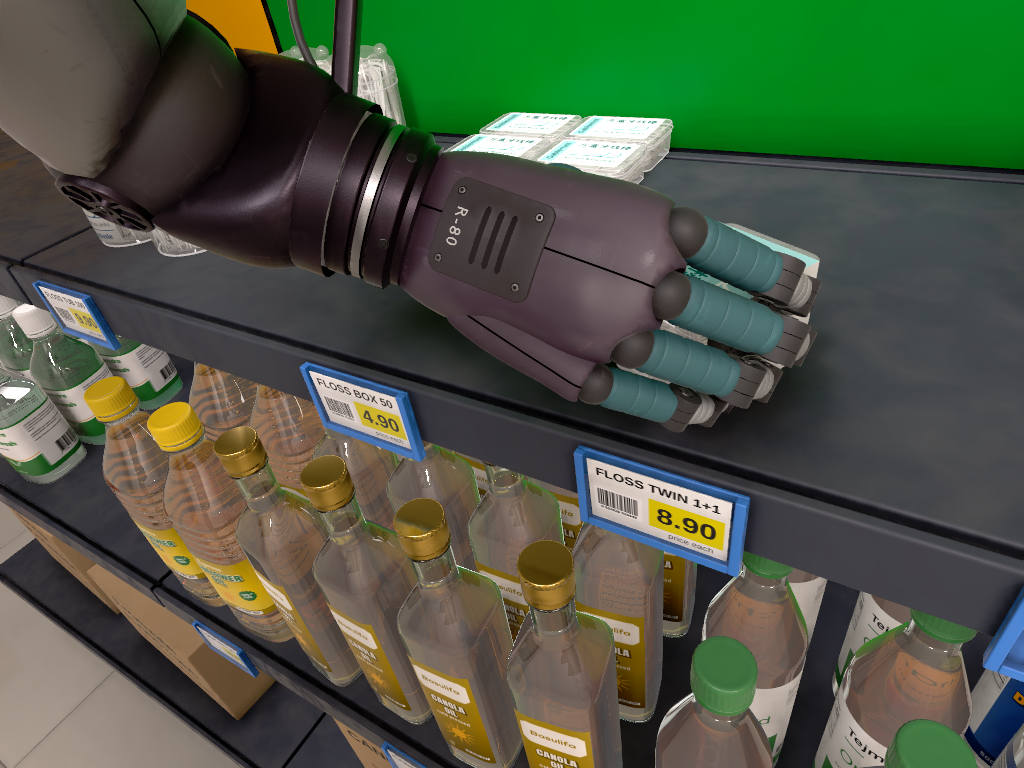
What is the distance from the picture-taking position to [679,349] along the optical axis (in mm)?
225

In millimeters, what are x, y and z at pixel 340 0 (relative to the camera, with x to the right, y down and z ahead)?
(-59, -132, 228)

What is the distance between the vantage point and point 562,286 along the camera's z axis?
0.718 feet

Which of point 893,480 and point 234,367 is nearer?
point 893,480

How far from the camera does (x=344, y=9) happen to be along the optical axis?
0.750 ft

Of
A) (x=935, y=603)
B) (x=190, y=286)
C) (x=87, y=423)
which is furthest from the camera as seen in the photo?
(x=87, y=423)

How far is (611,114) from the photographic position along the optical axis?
58.1 centimetres

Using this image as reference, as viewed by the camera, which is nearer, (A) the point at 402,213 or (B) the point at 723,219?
(A) the point at 402,213

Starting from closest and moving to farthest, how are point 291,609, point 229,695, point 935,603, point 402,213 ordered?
point 402,213, point 935,603, point 291,609, point 229,695

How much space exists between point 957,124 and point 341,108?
1.451 feet

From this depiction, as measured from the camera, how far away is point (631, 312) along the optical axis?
215 millimetres

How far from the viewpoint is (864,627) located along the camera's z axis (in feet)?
1.586

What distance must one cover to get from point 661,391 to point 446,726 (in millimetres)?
400

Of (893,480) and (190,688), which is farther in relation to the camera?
(190,688)

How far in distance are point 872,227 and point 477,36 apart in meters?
0.385

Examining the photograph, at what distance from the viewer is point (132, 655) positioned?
1224 mm

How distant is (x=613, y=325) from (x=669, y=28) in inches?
15.86

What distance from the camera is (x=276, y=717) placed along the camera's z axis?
109.4 cm

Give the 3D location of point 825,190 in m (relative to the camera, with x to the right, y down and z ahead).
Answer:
(0.223, -0.137, 0.469)

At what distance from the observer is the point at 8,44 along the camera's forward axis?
0.161m

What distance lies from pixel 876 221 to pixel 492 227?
318 millimetres

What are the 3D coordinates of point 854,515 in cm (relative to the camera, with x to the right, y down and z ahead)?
(13.1, 5.0, 25.2)

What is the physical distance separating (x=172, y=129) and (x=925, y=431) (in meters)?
0.310
